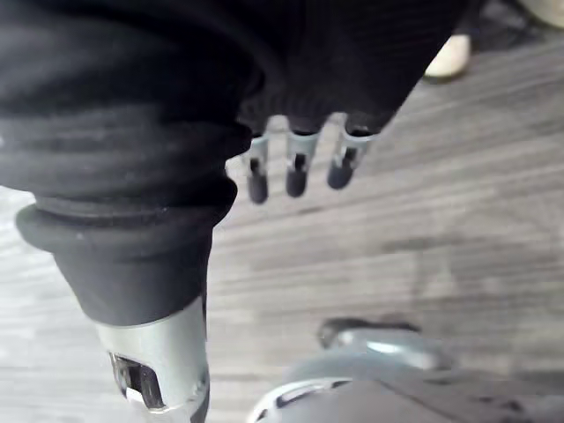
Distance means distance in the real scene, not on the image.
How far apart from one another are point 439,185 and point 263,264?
0.381 m

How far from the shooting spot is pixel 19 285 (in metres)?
0.862

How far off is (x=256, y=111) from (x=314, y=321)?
0.511m

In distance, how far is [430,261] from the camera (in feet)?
1.599

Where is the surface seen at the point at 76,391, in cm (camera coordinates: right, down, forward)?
(-53.4, 46.3, 71.7)

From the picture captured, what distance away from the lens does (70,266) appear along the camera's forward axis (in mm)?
63

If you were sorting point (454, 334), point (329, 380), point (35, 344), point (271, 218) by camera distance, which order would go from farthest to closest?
point (35, 344), point (271, 218), point (454, 334), point (329, 380)

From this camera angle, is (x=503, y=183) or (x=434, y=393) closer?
(x=434, y=393)

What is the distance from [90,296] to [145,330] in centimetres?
1.6

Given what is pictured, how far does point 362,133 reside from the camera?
0.165m

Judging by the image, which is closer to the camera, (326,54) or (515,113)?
(326,54)

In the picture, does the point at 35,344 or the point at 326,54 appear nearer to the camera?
the point at 326,54

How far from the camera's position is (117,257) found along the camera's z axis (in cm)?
6.1

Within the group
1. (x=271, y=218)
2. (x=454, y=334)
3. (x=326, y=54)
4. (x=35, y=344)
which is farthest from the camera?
(x=35, y=344)

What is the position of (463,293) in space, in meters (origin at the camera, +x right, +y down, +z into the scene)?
(0.325, 0.127, 0.464)

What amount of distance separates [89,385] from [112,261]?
895 millimetres

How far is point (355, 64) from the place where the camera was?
0.068m

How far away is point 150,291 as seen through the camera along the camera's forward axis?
6.8cm

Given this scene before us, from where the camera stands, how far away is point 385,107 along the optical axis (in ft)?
0.323

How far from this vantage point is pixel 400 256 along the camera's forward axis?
0.505 m

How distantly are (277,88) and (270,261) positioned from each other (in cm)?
52.5

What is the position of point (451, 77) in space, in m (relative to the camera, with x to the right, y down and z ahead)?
(0.344, -0.278, 0.523)

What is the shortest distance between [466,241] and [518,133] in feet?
0.694
